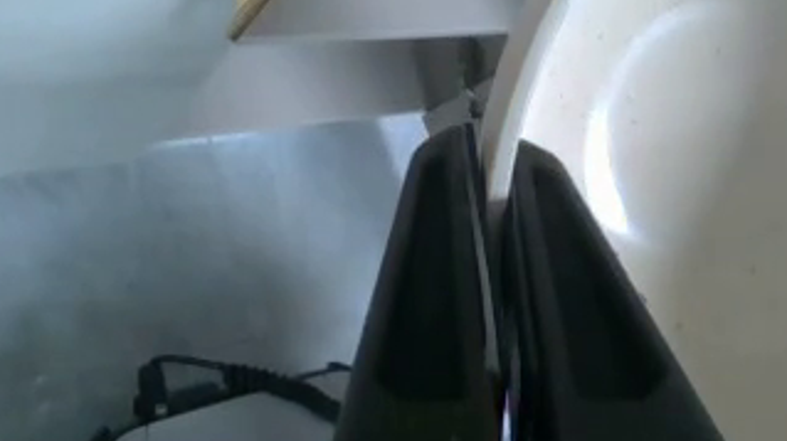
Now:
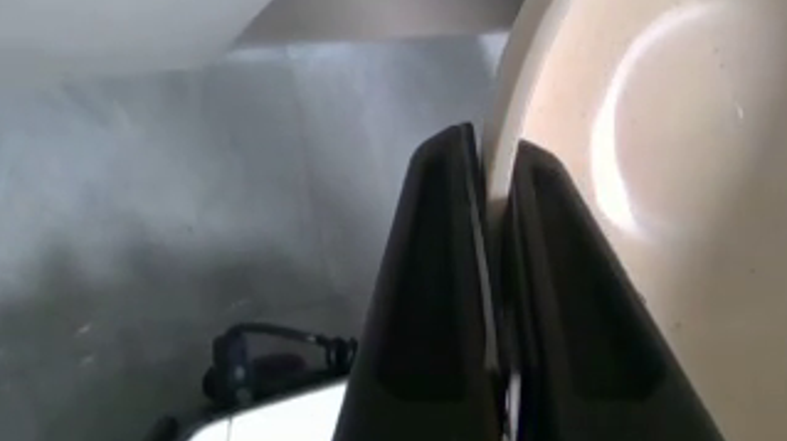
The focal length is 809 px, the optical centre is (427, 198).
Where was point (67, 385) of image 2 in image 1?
[31, 417]
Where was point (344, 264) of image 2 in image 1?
[261, 312]
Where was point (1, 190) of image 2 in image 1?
out of view
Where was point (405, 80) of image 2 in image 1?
[314, 155]
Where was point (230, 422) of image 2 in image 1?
[146, 428]
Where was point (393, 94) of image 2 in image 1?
[304, 168]
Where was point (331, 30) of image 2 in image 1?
[237, 126]
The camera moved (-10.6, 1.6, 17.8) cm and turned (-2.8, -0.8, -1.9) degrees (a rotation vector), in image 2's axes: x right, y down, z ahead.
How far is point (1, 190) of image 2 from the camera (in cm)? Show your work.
Same point in image 1: out of view, so can't triangulate
Estimated depth ~ 65.9 cm
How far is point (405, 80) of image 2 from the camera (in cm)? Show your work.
Same point in image 1: (314, 155)
Lens distortion: small
Without the rotation = (314, 155) rotated by (2.8, 0.8, 1.9) degrees = (327, 112)
Disparity in x = 327 - 405 = -78 px
Pixels from centre = 327 - 427 = -100 px
Depth = (focal length * move right - pixels from centre * move ahead) / disparity = (809 * (-10.6) - (-100) * 17.8) / (-78) = (-8575.4 - (-1780)) / (-78) = -6795.4 / (-78) = 87.1 cm
